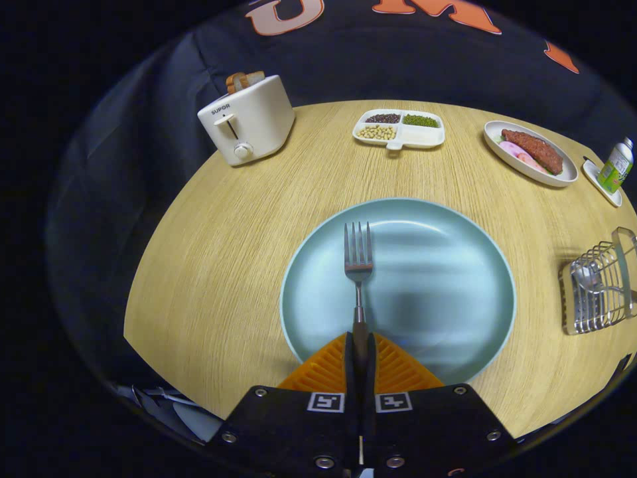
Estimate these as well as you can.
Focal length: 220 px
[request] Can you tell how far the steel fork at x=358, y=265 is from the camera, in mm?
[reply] It's 187 millimetres away.
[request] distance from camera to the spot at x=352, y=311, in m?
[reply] 0.174 metres or so.
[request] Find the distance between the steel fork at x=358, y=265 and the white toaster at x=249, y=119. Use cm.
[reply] Somewhere around 31.6 centimetres.
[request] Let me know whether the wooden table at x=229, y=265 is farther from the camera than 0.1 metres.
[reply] Yep.
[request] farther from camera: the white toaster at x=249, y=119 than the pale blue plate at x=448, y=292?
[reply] Yep.
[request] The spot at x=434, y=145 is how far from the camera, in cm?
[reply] Around 26.3 centimetres.
